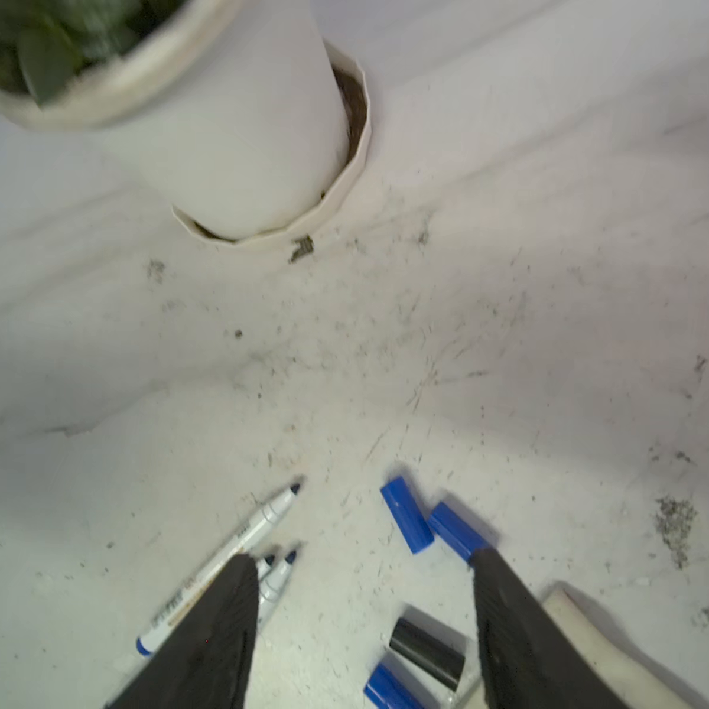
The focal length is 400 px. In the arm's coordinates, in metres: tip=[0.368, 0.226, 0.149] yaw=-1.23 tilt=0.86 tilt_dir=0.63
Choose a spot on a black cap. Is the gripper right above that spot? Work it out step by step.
Black cap: pixel (429, 653)
Going straight down, the gripper lands at: (428, 531)
Gap right in the picture ≈ -0.003 m
Gap up in the picture ≈ -0.049 m
Picture right, in the arm's axes = (cos(yaw), sin(yaw)) = (cos(-1.23), sin(-1.23)) = (0.334, -0.942)
Picture up, in the arm's axes = (-sin(yaw), cos(yaw)) = (0.942, 0.334)
Move = gap right × picture right + gap up × picture up = -0.003 × (0.334, -0.942) + (-0.049) × (0.942, 0.334) = (-0.047, -0.014) m
Goal = tip + move = (0.368, 0.226) + (-0.047, -0.014) = (0.321, 0.212) m
Distance to move = √((-0.047)² + (-0.014)²) = 0.049 m
Lined up (within 0.02 m)? 0.049 ≥ 0.02, so no
